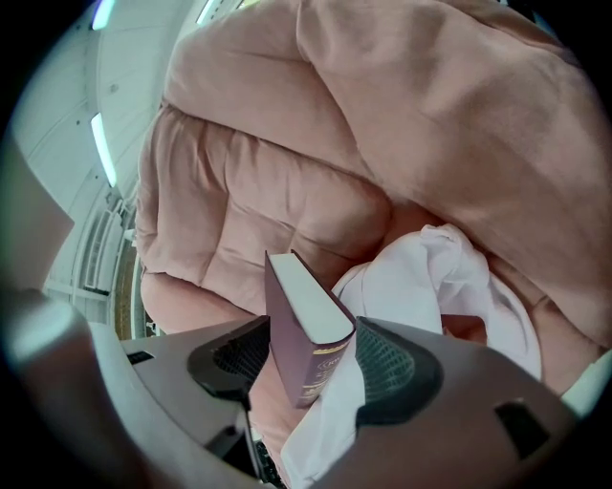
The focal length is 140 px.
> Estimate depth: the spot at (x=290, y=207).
~22.1 centimeters
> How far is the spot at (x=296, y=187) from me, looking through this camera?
~20.2 centimeters
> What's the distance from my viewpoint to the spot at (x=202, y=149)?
~18.0 centimeters
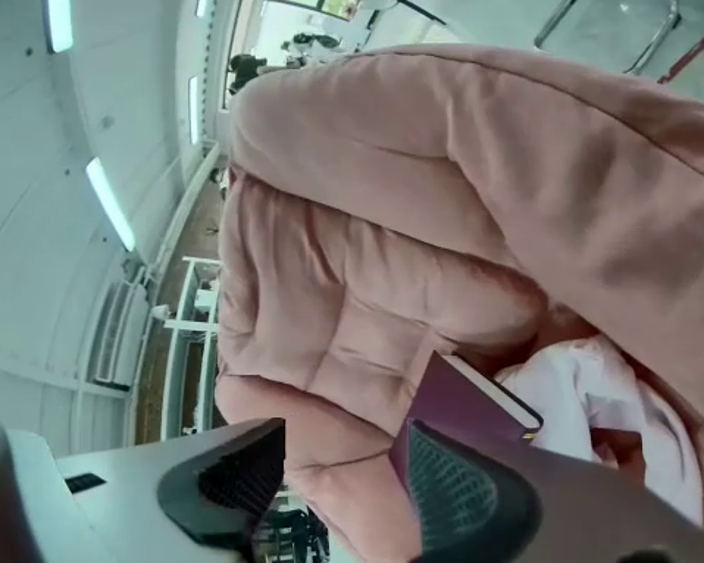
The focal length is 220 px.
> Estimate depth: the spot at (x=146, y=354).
~246.6 centimeters
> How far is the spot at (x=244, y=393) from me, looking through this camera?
~41.0 centimeters
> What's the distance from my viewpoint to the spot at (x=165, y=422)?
~173.4 centimeters
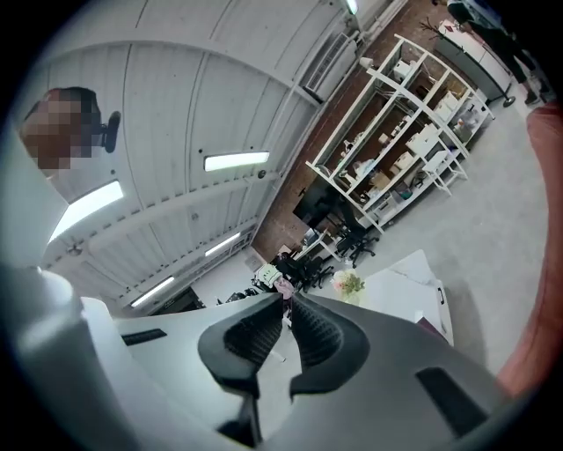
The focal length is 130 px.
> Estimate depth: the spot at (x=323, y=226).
~356.7 centimeters
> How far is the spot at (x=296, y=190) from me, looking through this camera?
~364.2 centimeters
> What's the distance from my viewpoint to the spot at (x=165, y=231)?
~208.4 centimeters
